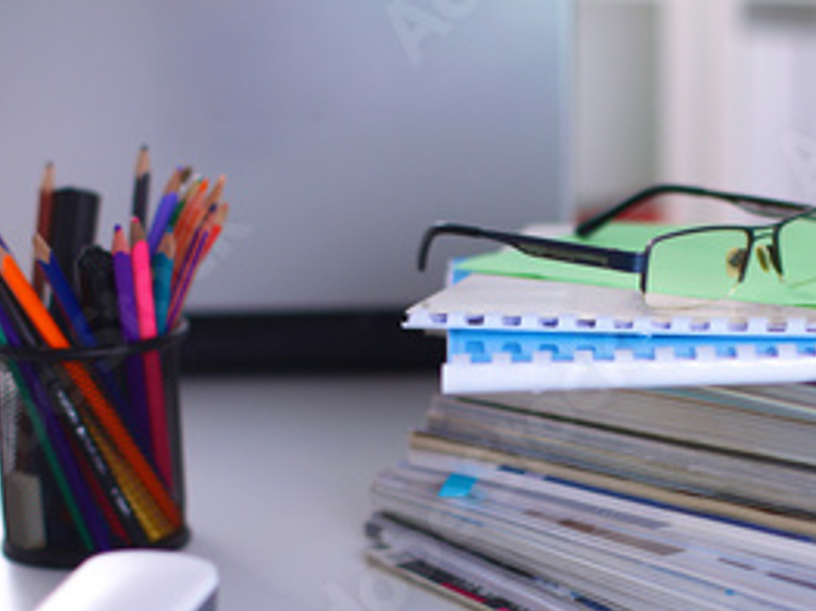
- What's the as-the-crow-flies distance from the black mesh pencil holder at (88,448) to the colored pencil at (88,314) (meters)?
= 0.055
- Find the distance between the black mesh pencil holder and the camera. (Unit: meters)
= 0.963
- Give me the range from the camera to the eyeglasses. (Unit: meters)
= 0.904
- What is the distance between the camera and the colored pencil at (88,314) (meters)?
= 0.957
